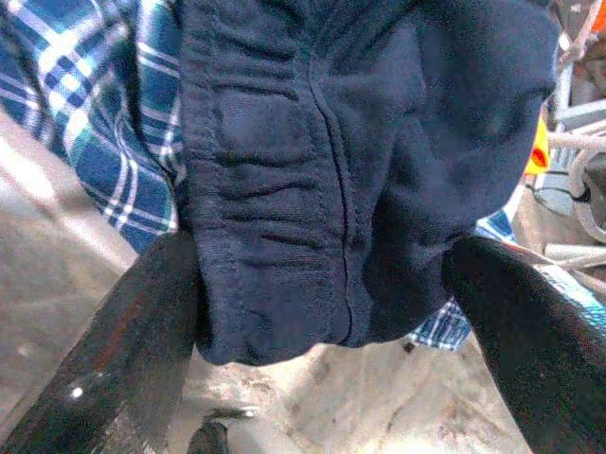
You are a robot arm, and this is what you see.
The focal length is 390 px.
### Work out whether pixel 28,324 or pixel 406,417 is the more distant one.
pixel 406,417

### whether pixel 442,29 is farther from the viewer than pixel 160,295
Yep

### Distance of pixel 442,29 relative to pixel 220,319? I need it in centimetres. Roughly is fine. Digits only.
10

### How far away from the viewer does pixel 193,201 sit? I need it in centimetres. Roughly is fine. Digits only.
9

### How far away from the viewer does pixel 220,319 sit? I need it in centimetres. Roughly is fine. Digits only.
9

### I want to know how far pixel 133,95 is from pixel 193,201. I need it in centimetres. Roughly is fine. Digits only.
3

